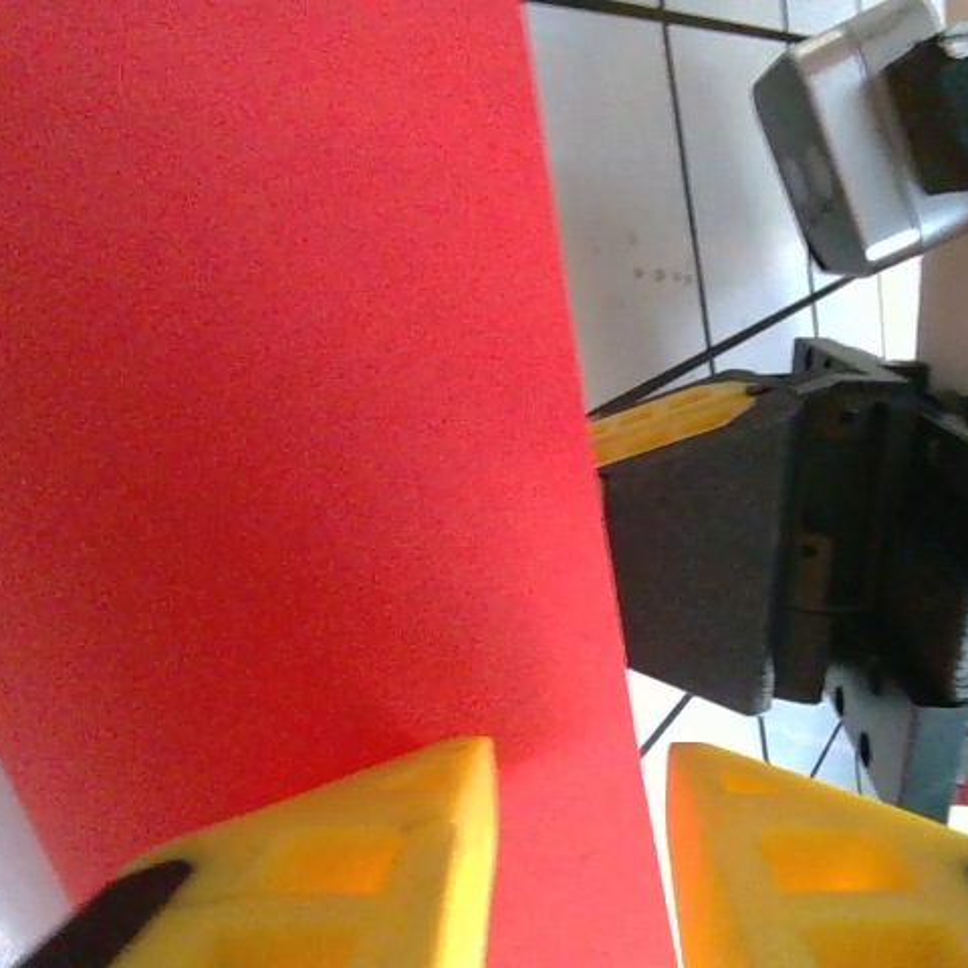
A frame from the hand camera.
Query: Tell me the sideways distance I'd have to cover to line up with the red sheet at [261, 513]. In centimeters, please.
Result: Left 3 cm.
